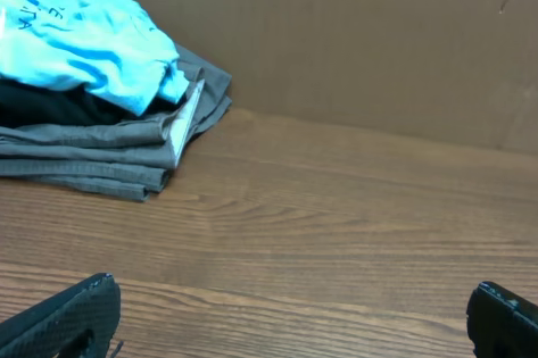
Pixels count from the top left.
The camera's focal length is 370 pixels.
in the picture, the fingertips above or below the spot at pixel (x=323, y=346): above
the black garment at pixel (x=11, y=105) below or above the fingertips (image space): above
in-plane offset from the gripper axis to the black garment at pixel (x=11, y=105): 270 millimeters left, 29 millimeters down
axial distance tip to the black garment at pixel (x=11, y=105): 265 millimeters
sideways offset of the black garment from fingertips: 270 millimeters left
